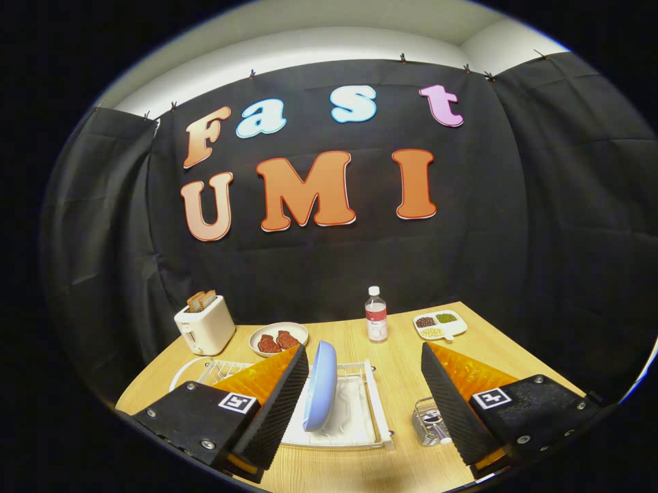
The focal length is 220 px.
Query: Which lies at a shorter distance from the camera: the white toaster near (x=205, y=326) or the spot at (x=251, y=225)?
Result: the white toaster near (x=205, y=326)
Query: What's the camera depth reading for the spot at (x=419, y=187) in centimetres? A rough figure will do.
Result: 71 cm
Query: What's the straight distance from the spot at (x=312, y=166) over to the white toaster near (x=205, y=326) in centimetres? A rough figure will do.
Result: 68 cm
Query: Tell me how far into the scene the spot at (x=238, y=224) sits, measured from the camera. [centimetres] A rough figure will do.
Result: 80 cm
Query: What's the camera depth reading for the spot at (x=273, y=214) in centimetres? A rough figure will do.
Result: 78 cm
